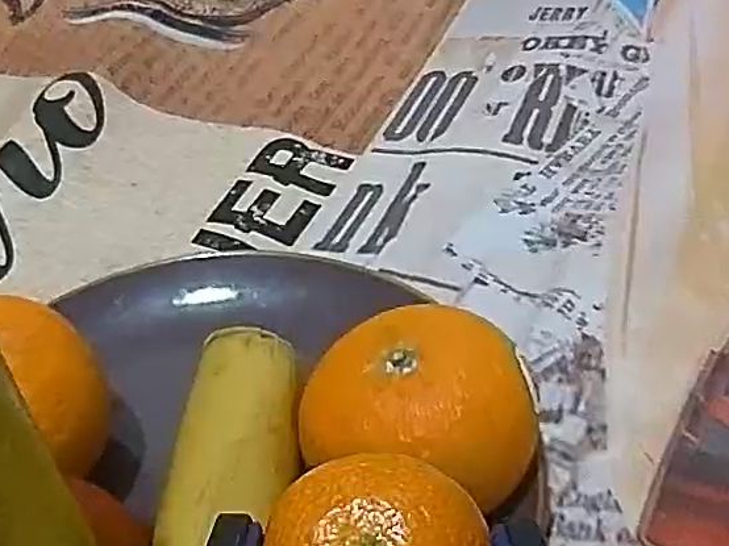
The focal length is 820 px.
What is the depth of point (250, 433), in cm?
20.7
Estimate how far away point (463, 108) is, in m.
0.359
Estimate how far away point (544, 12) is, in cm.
39.9
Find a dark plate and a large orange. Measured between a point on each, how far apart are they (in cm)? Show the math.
Dark plate: pixel (146, 325), depth: about 27.6 cm
Large orange: pixel (432, 384), depth: about 19.9 cm
Gap across the image: about 9.4 cm
Depth gap = 27.6 - 19.9 = 7.7 cm
Straight-line distance = sqrt(gap across the image^2 + depth gap^2) = sqrt(9.4^2 + 7.7^2) = 12.2 cm
